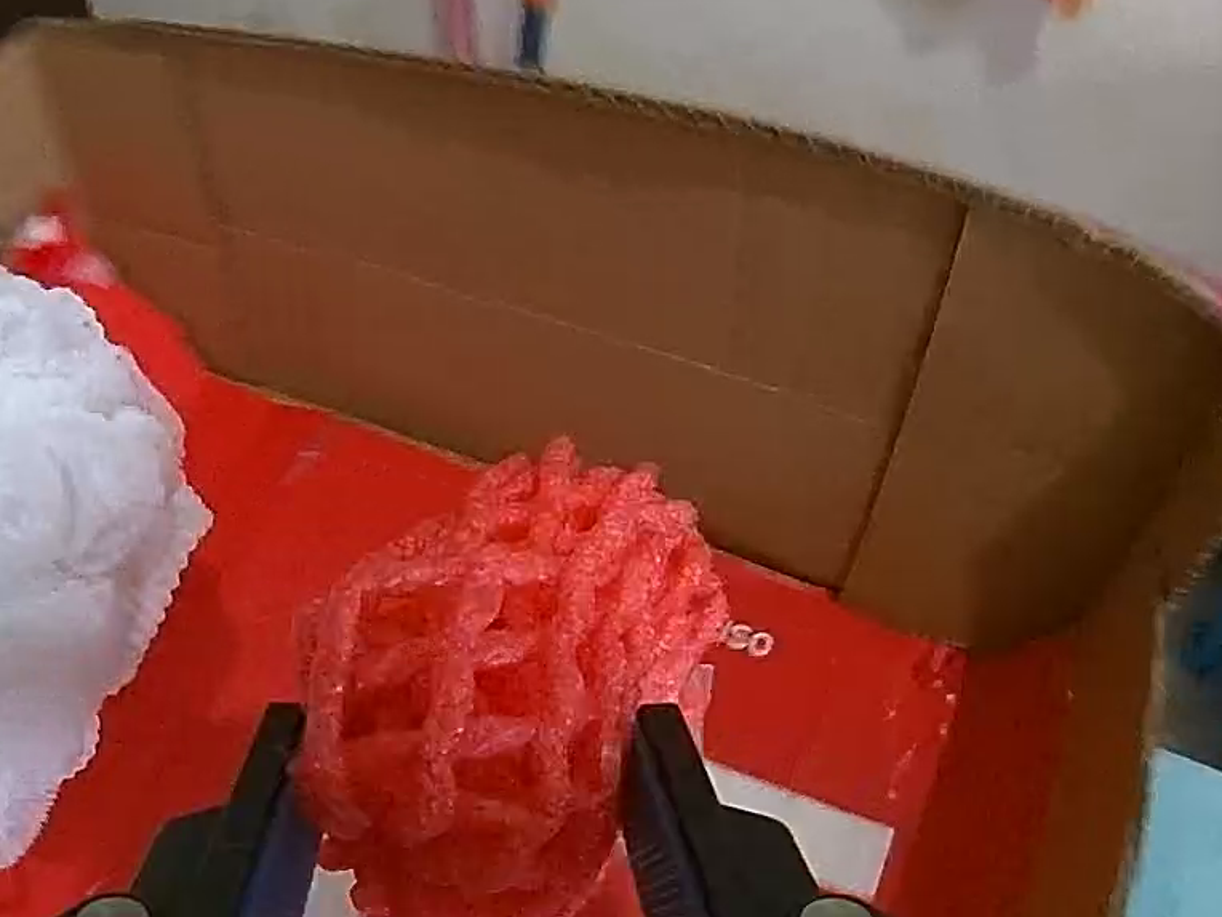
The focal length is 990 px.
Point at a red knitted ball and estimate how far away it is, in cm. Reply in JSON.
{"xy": [477, 671], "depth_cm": 10.1}
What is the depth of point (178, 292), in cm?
32.8
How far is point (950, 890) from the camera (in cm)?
20.7
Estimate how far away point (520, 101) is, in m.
0.214
